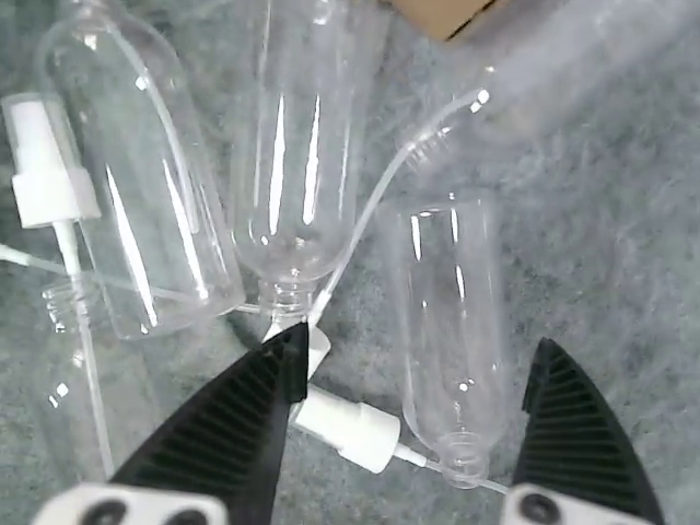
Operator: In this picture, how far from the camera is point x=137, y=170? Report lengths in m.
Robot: Looks like 0.176 m.
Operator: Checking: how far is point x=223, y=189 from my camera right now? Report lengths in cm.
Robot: The depth is 18.0 cm.
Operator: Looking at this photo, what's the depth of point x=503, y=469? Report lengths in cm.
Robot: It's 21.5 cm away.
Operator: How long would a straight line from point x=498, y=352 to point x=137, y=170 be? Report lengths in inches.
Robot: Estimated: 6.2 in.
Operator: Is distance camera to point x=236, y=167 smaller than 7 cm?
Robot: no
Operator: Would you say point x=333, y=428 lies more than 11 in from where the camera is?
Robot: no
